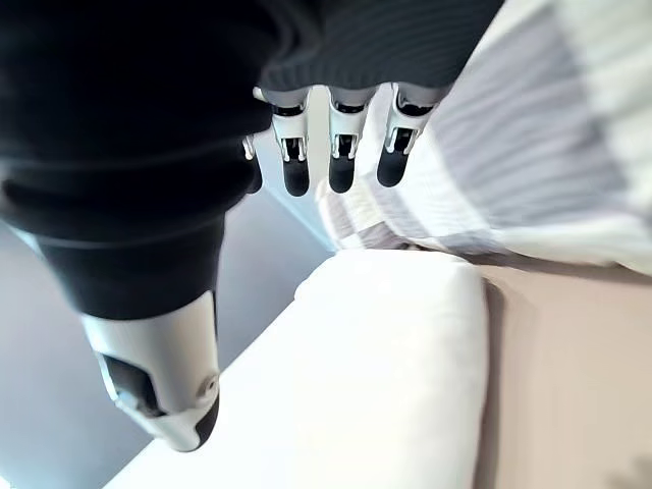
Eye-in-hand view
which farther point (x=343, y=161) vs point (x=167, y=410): point (x=343, y=161)
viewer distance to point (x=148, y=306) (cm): 6.0
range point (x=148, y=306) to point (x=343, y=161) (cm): 14.8
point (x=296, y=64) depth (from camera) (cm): 7.4
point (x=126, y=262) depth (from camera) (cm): 5.4
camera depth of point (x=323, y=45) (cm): 6.8
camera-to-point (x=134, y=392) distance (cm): 6.9
